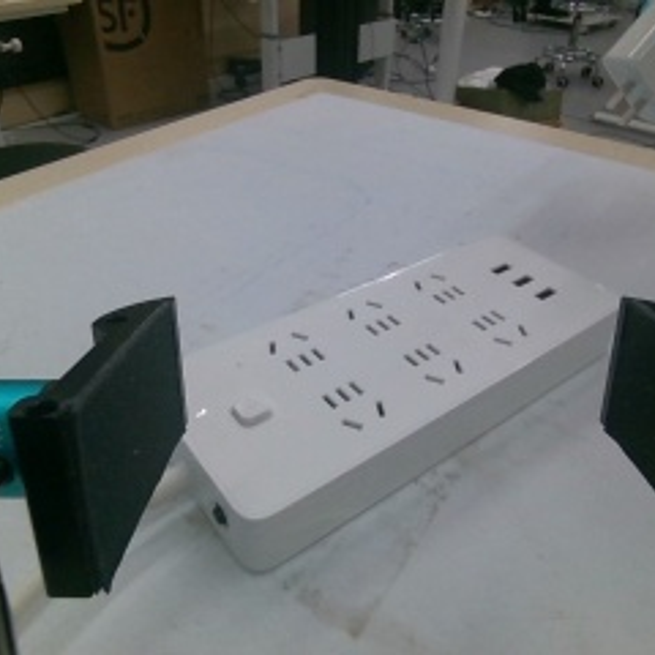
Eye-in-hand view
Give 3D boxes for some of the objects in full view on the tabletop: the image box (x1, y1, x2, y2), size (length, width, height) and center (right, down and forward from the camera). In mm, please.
white power strip: [180, 240, 617, 570], [208, 87, 32], [34, 19, 262] mm

